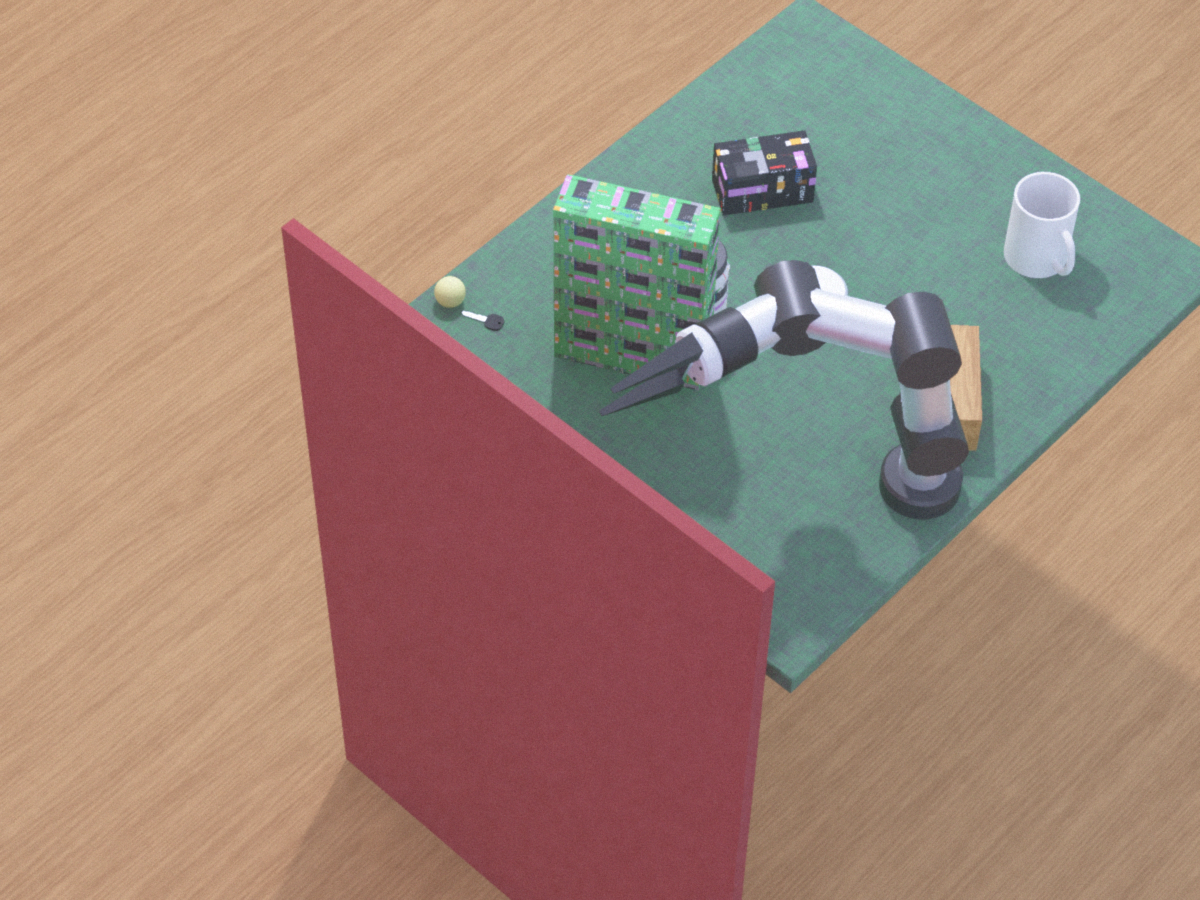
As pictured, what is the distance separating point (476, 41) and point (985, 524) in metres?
1.379

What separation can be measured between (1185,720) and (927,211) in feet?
3.516

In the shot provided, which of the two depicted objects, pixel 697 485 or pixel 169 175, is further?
pixel 169 175

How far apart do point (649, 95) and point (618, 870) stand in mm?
1812

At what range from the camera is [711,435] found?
352.1 cm

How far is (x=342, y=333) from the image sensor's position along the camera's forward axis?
11.132ft

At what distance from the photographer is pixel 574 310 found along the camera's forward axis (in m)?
3.507

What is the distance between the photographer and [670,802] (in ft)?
11.631

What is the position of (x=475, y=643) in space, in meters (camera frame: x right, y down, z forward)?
(-0.162, 0.251, 3.681)

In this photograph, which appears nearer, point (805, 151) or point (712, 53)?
point (805, 151)

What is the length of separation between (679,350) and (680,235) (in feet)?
0.681

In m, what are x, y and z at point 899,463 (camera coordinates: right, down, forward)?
(0.363, 0.016, 3.441)

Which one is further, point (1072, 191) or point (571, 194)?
point (1072, 191)

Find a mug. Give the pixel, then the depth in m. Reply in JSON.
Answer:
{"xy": [1042, 226], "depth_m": 3.599}

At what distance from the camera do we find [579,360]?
141.08 inches

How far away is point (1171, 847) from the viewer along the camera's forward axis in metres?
4.239

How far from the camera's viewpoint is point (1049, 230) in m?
3.604

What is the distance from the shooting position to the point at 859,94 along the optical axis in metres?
3.872
